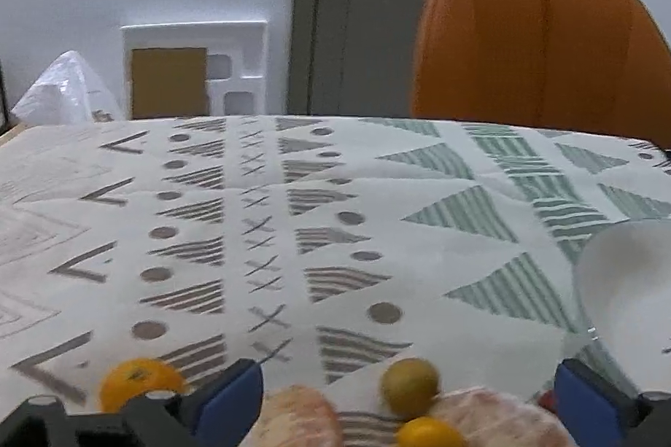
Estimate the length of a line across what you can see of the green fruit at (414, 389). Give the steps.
True span ≈ 2.6 cm
Opposite edges: (381, 389), (438, 389)
Span in the image = 438 − 381 = 57 px
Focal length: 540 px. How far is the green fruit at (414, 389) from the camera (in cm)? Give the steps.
Depth = focal length × true span ÷ span in the image = 540 × 2.6 ÷ 57 = 24.6 cm
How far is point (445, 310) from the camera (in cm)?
29.8
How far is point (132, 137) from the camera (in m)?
0.425
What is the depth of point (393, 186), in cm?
40.3
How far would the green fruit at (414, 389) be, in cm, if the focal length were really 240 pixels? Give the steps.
Depth = focal length × true span ÷ span in the image = 240 × 2.6 ÷ 57 = 10.9 cm
